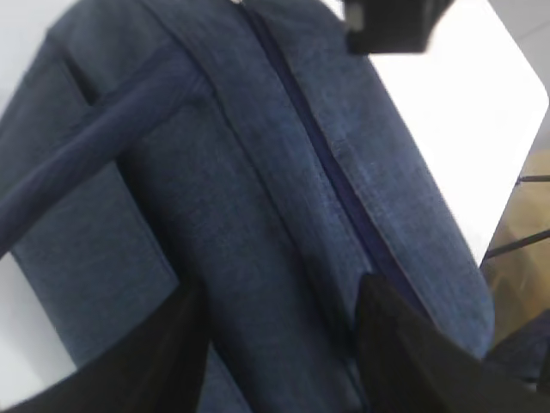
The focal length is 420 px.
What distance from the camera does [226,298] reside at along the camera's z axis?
0.117 metres

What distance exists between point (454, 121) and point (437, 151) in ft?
0.192

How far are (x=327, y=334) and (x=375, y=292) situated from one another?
1.9 cm

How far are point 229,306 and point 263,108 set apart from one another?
2.16 inches

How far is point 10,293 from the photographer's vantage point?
0.863ft

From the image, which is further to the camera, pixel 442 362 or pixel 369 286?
pixel 369 286

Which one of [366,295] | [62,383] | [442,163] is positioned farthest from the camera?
[442,163]

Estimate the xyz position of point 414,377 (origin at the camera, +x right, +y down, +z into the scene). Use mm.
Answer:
(24, 32, 74)

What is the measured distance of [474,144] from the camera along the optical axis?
0.547 m

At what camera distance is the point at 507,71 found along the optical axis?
0.638 metres

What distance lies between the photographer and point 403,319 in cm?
9.0

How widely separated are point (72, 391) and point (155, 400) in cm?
1.3

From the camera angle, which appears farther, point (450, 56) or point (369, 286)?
point (450, 56)

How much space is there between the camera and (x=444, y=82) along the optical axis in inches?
21.40

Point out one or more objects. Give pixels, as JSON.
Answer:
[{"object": "fabric", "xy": [259, 172]}]

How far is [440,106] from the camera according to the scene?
1.723 feet

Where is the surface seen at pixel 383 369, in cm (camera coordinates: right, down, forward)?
(2.4, 3.8, 9.2)

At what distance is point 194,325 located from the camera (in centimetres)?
9.9
